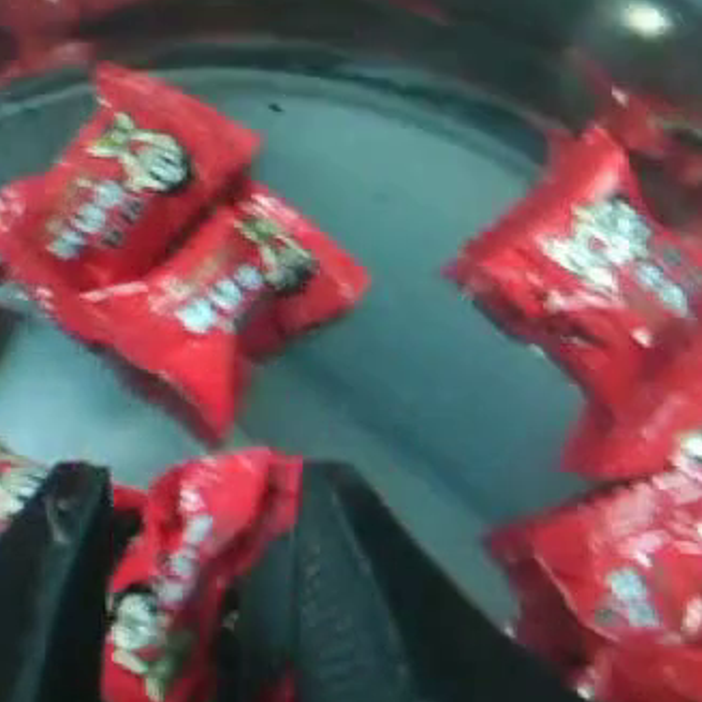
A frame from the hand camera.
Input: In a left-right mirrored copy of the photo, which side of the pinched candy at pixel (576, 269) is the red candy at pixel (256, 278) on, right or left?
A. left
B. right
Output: B
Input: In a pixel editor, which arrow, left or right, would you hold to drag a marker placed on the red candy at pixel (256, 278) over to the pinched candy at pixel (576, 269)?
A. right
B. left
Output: A
